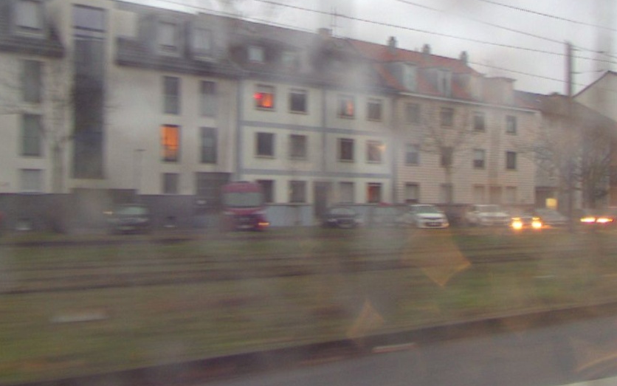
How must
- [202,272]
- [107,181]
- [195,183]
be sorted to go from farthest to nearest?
[195,183], [107,181], [202,272]

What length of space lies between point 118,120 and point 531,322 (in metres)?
35.7

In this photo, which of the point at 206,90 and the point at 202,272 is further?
the point at 206,90

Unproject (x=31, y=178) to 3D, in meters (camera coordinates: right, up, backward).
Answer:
(-14.92, 0.74, -37.80)

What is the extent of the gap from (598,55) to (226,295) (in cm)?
764

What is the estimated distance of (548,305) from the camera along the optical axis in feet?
30.6

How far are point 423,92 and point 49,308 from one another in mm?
53765

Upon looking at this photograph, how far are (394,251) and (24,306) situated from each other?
36.2 ft

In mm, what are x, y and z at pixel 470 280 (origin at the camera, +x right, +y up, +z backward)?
(2445, -1288, -11430)

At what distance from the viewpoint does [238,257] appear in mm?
14222

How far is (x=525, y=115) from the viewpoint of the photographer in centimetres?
6838

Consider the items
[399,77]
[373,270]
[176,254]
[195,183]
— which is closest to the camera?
[373,270]

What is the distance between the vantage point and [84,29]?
131 feet

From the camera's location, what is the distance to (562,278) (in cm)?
1170

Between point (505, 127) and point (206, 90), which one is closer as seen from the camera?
point (206, 90)

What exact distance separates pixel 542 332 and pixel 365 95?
4781 cm

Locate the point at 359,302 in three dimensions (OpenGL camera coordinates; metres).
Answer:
(0.55, -1.20, -8.43)

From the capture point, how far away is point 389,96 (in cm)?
5632

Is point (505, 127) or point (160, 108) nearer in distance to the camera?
point (160, 108)

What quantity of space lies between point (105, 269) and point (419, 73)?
5184cm

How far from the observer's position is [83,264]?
493 inches

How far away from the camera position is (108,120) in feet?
134

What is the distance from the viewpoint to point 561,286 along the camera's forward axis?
33.1ft
